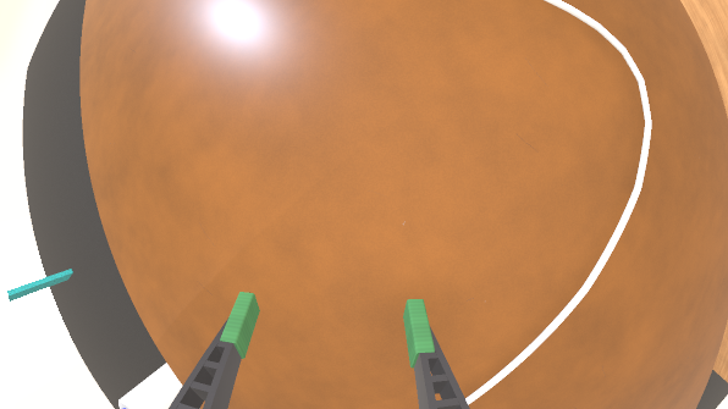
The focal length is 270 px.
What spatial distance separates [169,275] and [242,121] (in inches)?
4.59

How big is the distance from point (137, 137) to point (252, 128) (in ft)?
0.340

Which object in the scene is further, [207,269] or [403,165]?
[207,269]

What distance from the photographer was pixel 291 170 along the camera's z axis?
125mm

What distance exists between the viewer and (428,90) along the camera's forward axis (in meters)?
0.111

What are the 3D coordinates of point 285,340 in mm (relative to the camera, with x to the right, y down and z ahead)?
(-44, 77, 138)

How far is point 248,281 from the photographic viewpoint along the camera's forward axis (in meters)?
0.137

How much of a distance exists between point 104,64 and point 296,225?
0.245 m

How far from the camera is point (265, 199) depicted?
0.423 ft

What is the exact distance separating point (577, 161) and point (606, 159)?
2.1 centimetres

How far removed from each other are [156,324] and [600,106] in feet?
1.069

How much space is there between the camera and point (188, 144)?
133 millimetres

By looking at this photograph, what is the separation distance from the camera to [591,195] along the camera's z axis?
10.3 centimetres

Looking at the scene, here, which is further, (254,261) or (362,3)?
(254,261)

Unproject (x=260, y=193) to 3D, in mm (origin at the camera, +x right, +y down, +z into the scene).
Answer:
(-51, -6, 129)

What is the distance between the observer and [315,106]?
0.392 feet

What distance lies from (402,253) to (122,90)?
0.233m

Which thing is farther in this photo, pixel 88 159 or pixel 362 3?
pixel 88 159

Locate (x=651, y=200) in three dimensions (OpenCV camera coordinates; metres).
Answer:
(0.165, -0.003, 0.094)

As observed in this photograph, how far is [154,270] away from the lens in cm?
15.1

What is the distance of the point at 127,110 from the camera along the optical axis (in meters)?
0.141
